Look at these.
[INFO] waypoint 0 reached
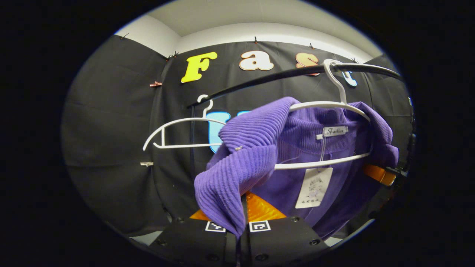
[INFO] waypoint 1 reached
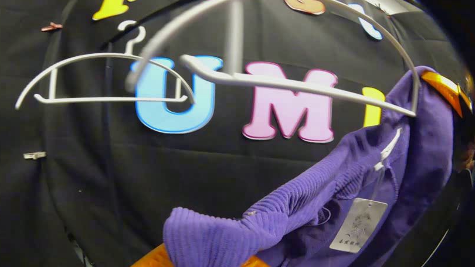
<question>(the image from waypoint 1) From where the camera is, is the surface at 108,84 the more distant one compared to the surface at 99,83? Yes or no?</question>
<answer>No.</answer>
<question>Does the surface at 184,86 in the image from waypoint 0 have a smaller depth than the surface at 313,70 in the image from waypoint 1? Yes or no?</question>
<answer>No.</answer>
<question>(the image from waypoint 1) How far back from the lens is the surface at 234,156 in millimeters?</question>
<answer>~650 mm.</answer>
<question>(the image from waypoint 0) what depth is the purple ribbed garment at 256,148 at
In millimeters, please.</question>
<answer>~81 mm.</answer>
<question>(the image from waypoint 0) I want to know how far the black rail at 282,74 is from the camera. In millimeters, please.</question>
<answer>~181 mm.</answer>
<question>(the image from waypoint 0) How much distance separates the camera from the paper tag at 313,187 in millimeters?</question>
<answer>~140 mm.</answer>
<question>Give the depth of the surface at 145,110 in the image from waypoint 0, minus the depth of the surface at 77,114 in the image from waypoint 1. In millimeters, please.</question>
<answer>177 mm.</answer>
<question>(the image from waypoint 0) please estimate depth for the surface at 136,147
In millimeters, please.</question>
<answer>~642 mm.</answer>
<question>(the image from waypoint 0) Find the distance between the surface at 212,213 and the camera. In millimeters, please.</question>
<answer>~63 mm.</answer>
